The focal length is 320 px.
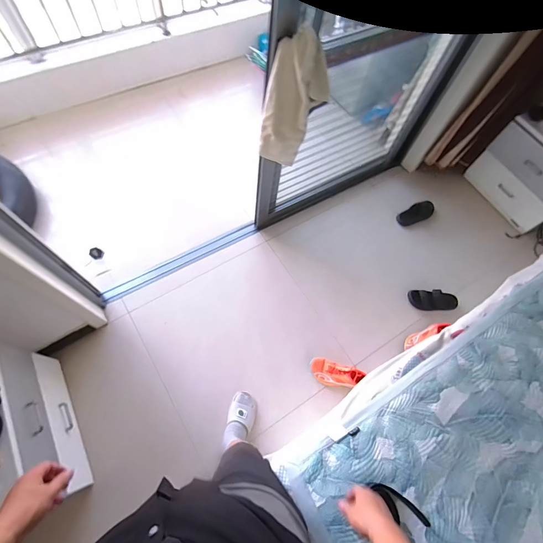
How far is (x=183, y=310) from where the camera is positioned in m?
1.564

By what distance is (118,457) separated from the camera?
4.334ft

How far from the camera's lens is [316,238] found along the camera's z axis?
1608 millimetres

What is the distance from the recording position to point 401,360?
117.7cm

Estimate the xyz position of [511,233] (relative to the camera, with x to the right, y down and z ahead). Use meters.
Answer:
(1.402, -0.225, 1.859)

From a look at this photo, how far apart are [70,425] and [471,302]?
6.187ft

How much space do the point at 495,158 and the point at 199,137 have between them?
204.4 cm

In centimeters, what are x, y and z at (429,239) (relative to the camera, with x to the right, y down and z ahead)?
(91.0, -18.6, 182.6)

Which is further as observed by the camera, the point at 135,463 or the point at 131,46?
the point at 131,46

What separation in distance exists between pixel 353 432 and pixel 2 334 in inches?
51.25

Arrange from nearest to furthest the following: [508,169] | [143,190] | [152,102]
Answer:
[508,169] → [152,102] → [143,190]

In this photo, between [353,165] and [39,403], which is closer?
[39,403]

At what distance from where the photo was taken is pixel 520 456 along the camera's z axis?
100.1 centimetres

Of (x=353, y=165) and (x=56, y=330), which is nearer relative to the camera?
(x=56, y=330)

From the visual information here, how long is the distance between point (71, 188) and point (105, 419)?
1.724 m

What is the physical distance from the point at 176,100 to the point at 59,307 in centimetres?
171.5

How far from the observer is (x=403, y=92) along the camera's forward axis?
1763 mm

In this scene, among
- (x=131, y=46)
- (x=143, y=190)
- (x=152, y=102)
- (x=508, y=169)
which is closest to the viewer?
(x=508, y=169)

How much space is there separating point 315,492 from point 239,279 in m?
0.945

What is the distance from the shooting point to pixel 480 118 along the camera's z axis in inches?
63.05

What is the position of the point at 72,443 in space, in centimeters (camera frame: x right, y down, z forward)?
(-70.8, 61.2, 113.0)

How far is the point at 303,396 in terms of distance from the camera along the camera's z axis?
1408mm

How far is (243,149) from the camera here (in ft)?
9.041
